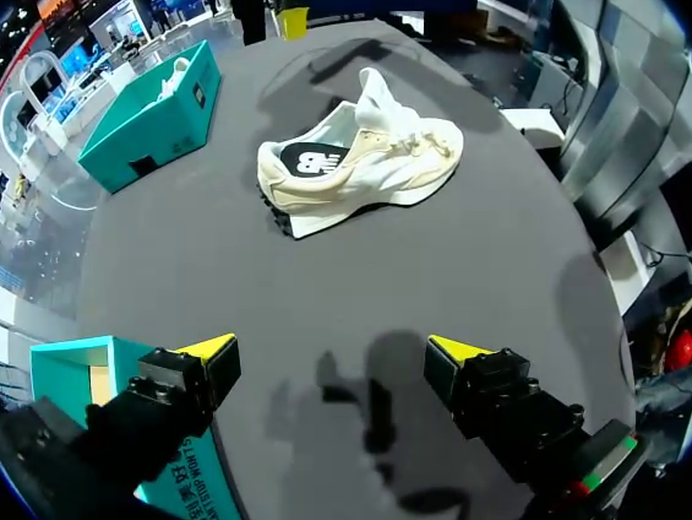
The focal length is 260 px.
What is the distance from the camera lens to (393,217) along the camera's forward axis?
32.9 centimetres

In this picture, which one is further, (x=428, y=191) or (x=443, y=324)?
(x=428, y=191)

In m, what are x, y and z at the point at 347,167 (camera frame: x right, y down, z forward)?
(0.001, -0.096, 0.257)

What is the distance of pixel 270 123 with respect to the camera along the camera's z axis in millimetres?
434

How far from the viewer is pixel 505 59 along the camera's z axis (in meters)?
1.915

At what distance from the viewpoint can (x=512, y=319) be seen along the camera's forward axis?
262 mm

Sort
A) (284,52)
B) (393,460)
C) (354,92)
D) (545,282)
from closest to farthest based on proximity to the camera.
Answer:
(393,460) < (545,282) < (354,92) < (284,52)

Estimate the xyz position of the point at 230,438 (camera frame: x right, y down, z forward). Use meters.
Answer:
(-0.136, 0.216, 0.234)

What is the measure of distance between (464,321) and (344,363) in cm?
14.3

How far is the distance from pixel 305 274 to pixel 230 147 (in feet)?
0.984

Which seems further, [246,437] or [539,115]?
[539,115]

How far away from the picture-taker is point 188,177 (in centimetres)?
40.2

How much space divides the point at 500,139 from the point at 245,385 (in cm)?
55.4

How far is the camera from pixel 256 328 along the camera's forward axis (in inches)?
11.33

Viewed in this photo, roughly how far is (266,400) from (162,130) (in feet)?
1.604

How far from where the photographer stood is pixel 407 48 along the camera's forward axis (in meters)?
0.546

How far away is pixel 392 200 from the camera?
0.327 metres

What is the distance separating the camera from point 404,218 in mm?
327

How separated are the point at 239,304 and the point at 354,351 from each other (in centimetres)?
15.1

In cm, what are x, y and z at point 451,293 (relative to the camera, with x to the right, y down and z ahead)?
(12.3, 4.0, 28.5)

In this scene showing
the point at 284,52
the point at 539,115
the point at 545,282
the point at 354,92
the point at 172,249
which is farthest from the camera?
the point at 539,115

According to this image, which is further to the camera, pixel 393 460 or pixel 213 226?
pixel 213 226

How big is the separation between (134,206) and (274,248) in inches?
14.27
